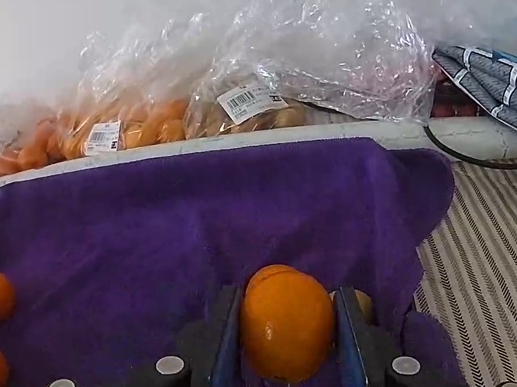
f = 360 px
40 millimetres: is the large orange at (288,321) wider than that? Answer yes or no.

No.

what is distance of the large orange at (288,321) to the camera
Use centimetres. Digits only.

10.1

